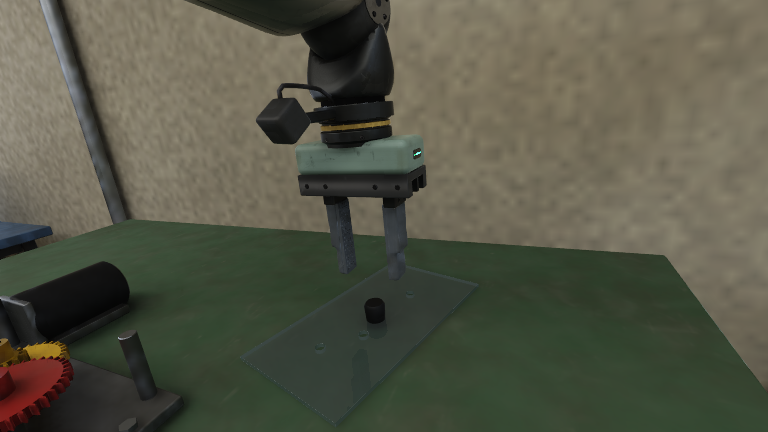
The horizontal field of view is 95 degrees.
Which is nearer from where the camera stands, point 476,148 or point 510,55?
point 510,55

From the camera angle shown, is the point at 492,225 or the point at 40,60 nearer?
the point at 492,225

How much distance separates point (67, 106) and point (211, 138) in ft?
1.80

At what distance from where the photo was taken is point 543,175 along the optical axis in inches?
23.05

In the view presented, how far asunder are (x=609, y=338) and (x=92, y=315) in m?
0.55

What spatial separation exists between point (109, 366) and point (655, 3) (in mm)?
765

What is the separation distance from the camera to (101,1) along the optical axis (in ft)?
2.78

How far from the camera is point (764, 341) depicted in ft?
1.76

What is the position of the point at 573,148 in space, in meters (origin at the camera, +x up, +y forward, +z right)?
(0.106, 0.557, 0.297)

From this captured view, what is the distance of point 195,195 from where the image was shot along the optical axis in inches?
36.55

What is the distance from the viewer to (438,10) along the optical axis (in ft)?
1.87

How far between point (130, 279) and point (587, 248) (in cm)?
72.8

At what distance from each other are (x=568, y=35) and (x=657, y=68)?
12.6cm

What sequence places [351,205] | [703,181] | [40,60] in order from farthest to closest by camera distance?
1. [40,60]
2. [351,205]
3. [703,181]

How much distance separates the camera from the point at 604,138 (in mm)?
536

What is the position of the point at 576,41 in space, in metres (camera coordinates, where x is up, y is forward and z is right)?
(0.253, 0.513, 0.279)

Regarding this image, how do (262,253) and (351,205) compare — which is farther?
(351,205)

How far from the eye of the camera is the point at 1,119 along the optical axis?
3.883ft

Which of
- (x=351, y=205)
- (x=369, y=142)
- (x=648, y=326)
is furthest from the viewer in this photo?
(x=351, y=205)

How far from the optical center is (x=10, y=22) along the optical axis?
1007 millimetres

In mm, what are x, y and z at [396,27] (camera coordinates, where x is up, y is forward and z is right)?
(321, 604, 21)

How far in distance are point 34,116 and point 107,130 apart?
34.7cm

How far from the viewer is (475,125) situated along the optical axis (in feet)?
1.98
